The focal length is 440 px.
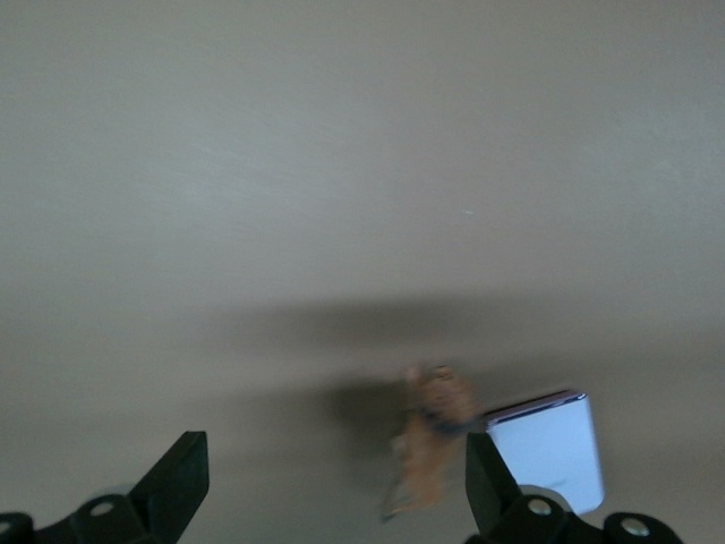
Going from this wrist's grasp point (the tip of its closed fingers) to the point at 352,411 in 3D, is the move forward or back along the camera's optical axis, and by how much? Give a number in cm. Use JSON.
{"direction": "forward", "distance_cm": 14.2}

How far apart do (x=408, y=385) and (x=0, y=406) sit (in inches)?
10.54

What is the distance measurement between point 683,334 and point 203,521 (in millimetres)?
374

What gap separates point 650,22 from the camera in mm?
303

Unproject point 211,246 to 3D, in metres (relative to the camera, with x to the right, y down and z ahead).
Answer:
(-0.101, -0.020, 0.287)

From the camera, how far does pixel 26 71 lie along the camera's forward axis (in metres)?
0.27

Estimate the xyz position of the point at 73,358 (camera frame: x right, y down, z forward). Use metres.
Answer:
(-0.191, 0.053, 0.284)

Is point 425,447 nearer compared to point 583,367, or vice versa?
point 425,447

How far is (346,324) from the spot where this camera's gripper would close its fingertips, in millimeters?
139

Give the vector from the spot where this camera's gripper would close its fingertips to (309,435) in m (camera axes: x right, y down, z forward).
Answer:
(-0.029, 0.048, 0.140)

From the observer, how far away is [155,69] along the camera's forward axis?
0.27 m

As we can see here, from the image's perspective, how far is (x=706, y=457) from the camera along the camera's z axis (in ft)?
1.11

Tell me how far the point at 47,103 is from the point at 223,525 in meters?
0.30

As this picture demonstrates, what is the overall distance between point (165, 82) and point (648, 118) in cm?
32.9

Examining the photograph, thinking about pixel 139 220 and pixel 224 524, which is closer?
pixel 139 220

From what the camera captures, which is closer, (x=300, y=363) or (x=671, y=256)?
(x=300, y=363)

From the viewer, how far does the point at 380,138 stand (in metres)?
0.29

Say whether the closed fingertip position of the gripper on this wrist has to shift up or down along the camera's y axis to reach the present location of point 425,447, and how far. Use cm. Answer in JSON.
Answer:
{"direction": "down", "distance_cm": 4.4}

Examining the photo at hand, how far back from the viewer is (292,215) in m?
0.29

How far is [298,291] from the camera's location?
295 millimetres

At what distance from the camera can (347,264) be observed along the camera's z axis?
29.7 cm

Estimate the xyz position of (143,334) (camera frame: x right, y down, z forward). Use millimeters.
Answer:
(-147, 38, 287)

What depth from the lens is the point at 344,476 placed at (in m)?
0.31

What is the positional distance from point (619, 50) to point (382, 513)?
367mm

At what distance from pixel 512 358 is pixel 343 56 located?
0.24m
